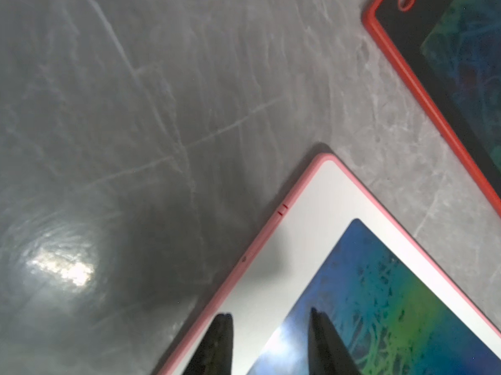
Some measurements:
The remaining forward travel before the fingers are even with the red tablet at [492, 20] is 9.4 centimetres.
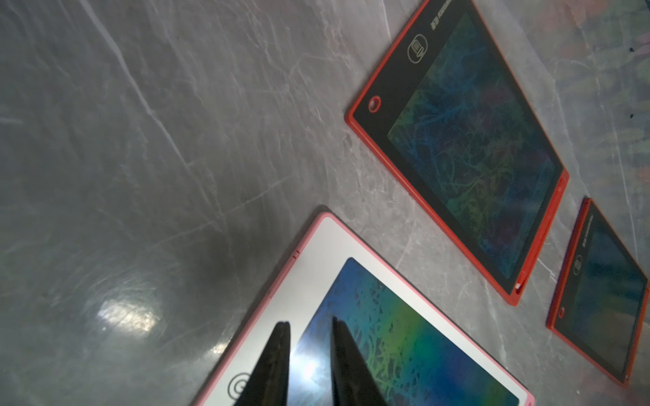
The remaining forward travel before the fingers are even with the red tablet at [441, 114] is 11.4 centimetres.
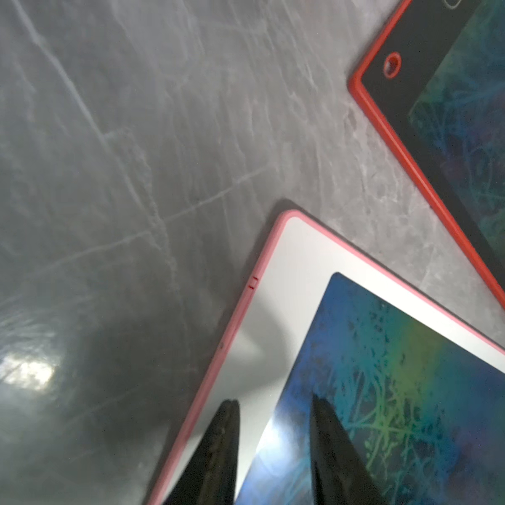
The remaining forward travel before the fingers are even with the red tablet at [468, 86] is 9.7 centimetres.
